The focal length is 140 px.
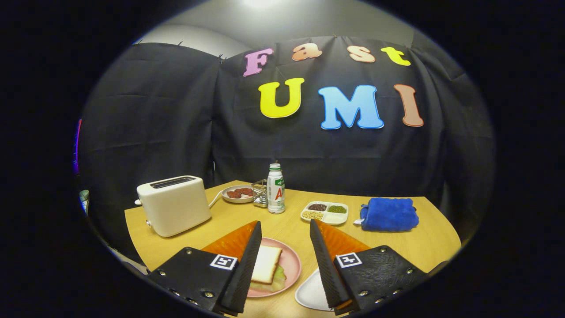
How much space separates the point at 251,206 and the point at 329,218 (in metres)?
0.319

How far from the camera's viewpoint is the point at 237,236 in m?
0.102

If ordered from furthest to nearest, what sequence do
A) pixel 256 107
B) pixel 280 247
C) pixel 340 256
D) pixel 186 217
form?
pixel 256 107, pixel 186 217, pixel 280 247, pixel 340 256

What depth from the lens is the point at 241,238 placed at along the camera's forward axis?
0.328 feet

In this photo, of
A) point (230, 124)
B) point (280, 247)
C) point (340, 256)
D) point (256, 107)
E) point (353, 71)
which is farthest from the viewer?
point (230, 124)

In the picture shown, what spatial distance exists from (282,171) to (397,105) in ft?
2.727

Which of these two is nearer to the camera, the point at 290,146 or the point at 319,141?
the point at 319,141

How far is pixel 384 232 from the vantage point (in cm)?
31.4

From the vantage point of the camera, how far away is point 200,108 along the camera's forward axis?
3.041 ft

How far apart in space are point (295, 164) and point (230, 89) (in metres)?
0.877

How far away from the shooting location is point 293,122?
0.817 m

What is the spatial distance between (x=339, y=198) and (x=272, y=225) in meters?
0.353

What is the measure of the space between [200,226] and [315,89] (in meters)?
0.952

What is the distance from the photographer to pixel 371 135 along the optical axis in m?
0.654

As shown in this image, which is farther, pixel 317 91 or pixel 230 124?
pixel 230 124

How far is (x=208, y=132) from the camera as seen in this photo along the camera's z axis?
40.49 inches

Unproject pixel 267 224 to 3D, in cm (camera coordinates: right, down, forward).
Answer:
(-6.2, 22.5, 43.4)

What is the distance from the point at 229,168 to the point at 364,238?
0.988m

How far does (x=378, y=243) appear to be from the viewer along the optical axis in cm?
27.7

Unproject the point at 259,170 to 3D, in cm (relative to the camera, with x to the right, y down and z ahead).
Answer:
(-17.5, 4.5, 93.1)

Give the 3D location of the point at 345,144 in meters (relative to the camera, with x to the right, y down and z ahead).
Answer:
(0.312, -0.125, 0.719)

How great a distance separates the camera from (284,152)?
85.6cm

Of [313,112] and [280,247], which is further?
[313,112]
